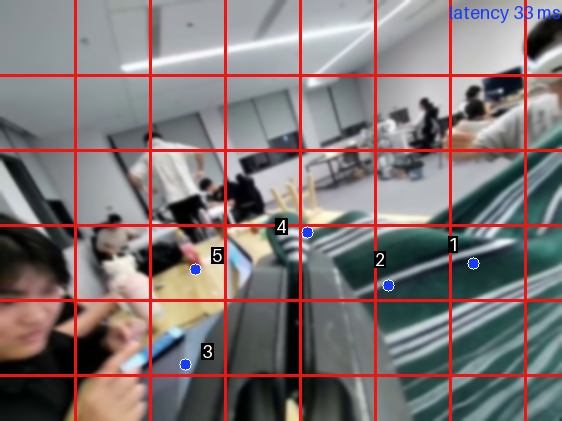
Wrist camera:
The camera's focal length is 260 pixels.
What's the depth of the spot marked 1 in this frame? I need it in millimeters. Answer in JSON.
{"estimate_mm": 124}
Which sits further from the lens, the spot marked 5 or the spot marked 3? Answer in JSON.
{"estimate": "spot marked 5"}
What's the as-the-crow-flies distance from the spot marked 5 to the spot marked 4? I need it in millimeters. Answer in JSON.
{"estimate_mm": 1204}
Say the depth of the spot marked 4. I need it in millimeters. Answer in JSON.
{"estimate_mm": 95}
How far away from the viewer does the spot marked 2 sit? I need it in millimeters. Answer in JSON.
{"estimate_mm": 120}
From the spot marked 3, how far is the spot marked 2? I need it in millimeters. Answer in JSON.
{"estimate_mm": 603}
